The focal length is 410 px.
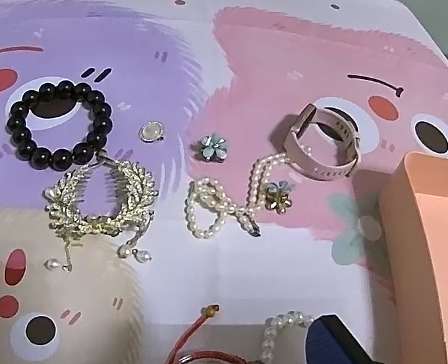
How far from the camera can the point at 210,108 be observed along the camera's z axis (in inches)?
13.33

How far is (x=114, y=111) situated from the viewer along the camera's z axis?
0.320 m

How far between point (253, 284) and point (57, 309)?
122 mm

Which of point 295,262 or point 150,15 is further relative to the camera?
point 150,15

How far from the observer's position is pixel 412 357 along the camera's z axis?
223 millimetres

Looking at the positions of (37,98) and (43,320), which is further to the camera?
(37,98)

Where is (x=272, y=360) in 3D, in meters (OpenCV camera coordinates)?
(0.032, 0.102, 0.221)

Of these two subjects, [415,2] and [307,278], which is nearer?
[307,278]

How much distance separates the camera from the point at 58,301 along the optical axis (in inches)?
8.67

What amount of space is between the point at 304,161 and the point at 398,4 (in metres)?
0.439

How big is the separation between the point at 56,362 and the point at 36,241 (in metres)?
0.082

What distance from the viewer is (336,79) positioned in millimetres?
398

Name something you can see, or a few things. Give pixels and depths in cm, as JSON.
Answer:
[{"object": "cartoon-printed tablecloth", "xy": [268, 35], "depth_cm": 42.6}]

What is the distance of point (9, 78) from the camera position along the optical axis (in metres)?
0.329

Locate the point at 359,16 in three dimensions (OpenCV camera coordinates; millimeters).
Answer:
(194, -223, 505)

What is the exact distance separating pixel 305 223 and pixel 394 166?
0.378 ft

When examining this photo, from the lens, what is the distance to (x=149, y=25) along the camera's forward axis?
0.405m

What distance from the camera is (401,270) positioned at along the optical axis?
0.259 metres
